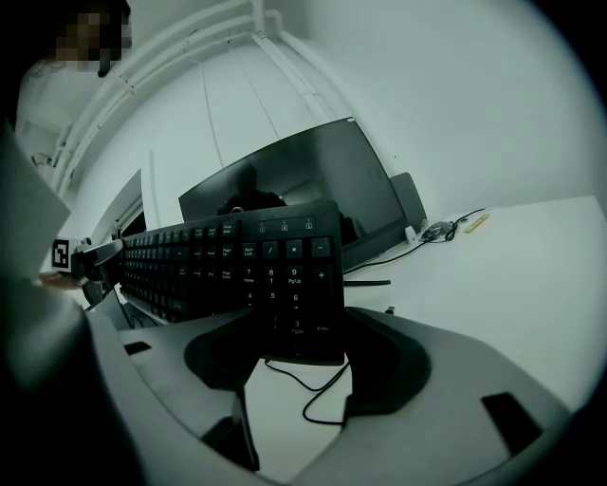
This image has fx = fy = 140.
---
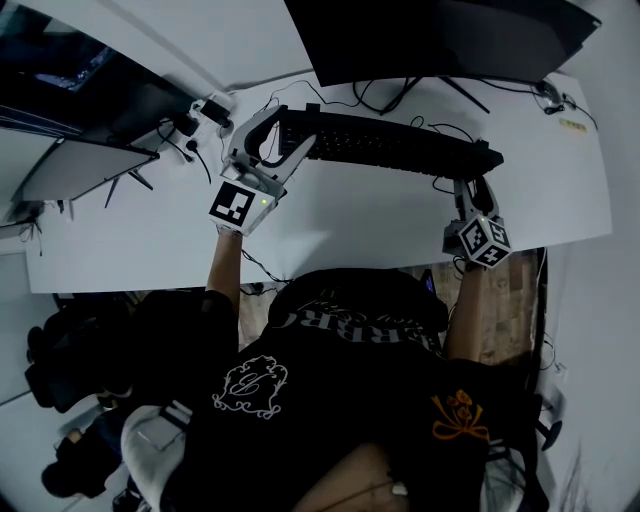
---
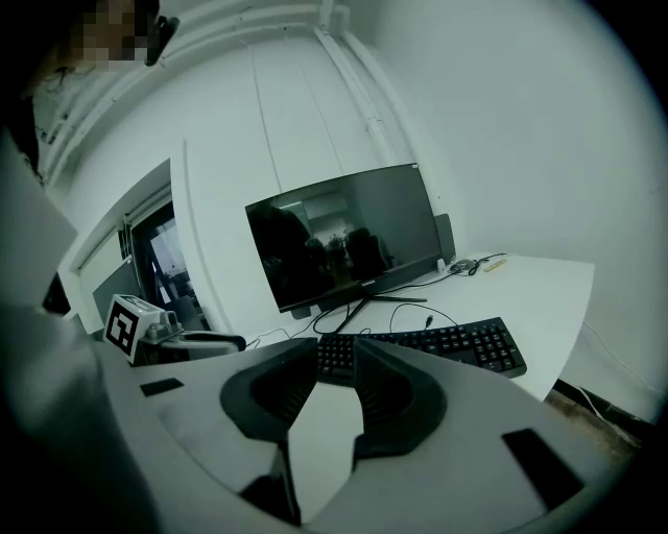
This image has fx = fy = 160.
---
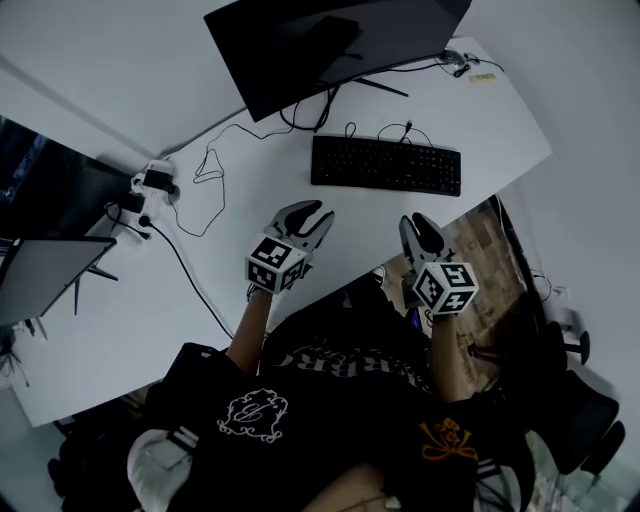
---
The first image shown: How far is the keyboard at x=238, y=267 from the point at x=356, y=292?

About 32.3 cm apart.

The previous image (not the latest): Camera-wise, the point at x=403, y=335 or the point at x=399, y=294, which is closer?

I'd say the point at x=403, y=335.

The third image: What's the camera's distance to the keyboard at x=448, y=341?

Approximately 25.0 cm.

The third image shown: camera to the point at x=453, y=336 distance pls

Somewhere near 25.3 cm.

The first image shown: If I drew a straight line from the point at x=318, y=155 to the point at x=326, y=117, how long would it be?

34.6 cm

